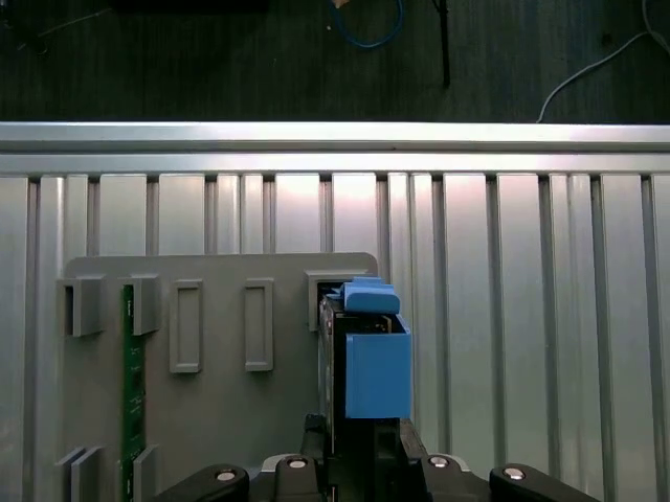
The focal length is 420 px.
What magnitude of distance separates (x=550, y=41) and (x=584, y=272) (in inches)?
47.24

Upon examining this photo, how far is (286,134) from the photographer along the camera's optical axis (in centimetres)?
28.8

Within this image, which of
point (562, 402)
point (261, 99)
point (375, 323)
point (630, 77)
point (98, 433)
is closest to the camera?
point (375, 323)

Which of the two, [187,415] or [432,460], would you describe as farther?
[187,415]

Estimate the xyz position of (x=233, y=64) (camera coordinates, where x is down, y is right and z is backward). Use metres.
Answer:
(-0.530, -0.281, -1.138)

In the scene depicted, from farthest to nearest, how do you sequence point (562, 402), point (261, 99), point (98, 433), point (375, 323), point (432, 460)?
point (261, 99), point (562, 402), point (98, 433), point (375, 323), point (432, 460)

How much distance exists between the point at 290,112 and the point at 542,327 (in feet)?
3.257

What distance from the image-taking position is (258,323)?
268 millimetres

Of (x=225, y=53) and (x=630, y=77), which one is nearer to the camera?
(x=225, y=53)

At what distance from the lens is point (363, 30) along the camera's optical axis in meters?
1.167

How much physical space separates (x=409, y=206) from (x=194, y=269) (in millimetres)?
154

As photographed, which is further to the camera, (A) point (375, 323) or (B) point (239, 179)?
(B) point (239, 179)

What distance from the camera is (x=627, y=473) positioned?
0.292 meters

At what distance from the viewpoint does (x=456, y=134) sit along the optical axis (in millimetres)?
297

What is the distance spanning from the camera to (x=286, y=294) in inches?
10.86

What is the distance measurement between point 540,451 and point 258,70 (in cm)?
113.1

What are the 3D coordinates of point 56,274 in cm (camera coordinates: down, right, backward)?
(1.3, -18.6, -27.3)

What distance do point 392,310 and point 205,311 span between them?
175 millimetres

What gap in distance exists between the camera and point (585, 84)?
3.948 ft

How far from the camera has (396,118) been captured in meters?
1.157

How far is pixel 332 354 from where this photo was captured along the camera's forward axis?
0.131 m

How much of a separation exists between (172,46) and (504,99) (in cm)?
94.7

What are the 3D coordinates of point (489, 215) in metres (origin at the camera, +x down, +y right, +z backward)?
(-0.029, 0.113, -0.302)
